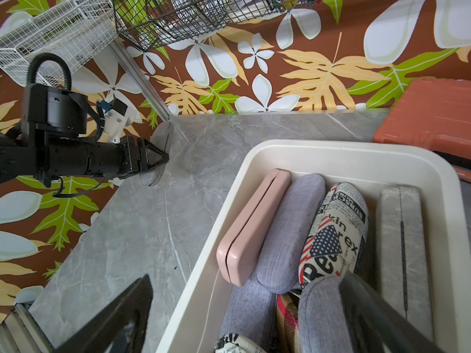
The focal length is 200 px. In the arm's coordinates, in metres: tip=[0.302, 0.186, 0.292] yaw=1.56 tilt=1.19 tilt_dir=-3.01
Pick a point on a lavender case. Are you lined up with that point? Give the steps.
Lavender case: at (323, 314)
Where the gripper would land if it went straight down: (292, 325)
Error right in the image ≈ 0.033 m
Error up in the image ≈ 0.000 m
Image right, in the arm's axes = (cos(yaw), sin(yaw)) = (cos(1.56), sin(1.56)) = (0.011, 1.000)
Image up, in the arm's axes = (-sin(yaw), cos(yaw)) = (-1.000, 0.011)
Move = error right * image right + error up * image up = 0.033 * (0.011, 1.000) + 0.000 * (-1.000, 0.011) = (0.000, 0.033) m
Goal = tip + move = (0.302, 0.186) + (0.000, 0.033) = (0.302, 0.219) m
Distance to move = sqrt(0.000^2 + 0.033^2) = 0.033 m
Lined up (within 0.02 m)? 0.033 >= 0.02, so no
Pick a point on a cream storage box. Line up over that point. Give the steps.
Cream storage box: at (326, 146)
Where the gripper would land if it went straight down: (292, 325)
Error right in the image ≈ 0.079 m
Error up in the image ≈ 0.170 m
Image right, in the arm's axes = (cos(yaw), sin(yaw)) = (cos(1.56), sin(1.56)) = (0.011, 1.000)
Image up, in the arm's axes = (-sin(yaw), cos(yaw)) = (-1.000, 0.011)
Move = error right * image right + error up * image up = 0.079 * (0.011, 1.000) + 0.170 * (-1.000, 0.011) = (-0.169, 0.081) m
Goal = tip + move = (0.302, 0.186) + (-0.169, 0.081) = (0.133, 0.267) m
Distance to move = sqrt((-0.169)^2 + 0.081^2) = 0.187 m
Lined up before the move (within 0.02 m)? 0.187 >= 0.02, so no
